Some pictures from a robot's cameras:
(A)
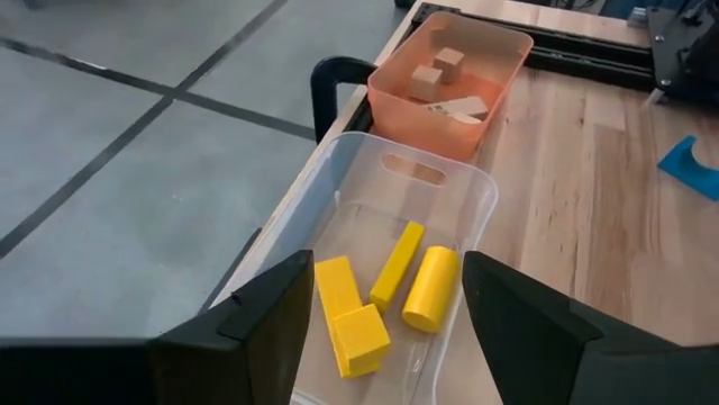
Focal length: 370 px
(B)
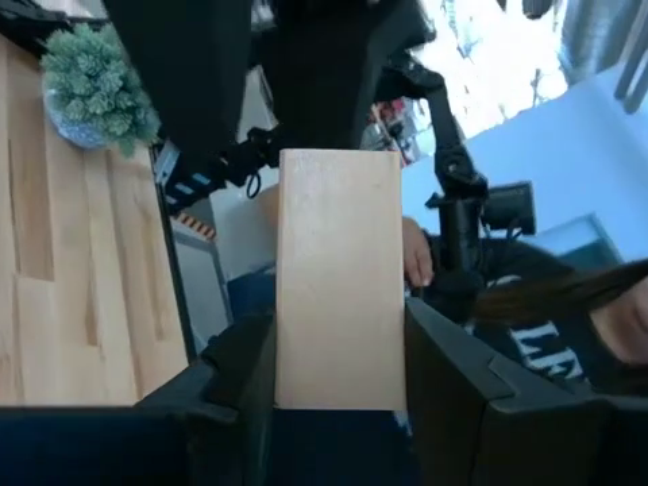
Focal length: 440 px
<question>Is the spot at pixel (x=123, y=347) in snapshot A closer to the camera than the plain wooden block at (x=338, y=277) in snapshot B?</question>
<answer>yes</answer>
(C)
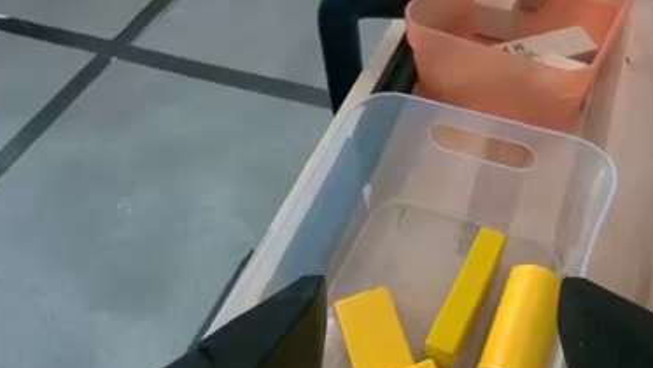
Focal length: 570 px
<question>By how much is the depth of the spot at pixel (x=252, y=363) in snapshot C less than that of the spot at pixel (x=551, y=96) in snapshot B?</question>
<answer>364.7 centimetres</answer>
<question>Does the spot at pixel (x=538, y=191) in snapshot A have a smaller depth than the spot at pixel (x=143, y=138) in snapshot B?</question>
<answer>yes</answer>
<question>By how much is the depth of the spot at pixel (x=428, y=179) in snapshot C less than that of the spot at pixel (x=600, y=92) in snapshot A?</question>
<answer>12.2 centimetres</answer>
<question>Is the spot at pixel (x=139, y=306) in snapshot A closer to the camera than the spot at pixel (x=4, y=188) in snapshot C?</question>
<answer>yes</answer>
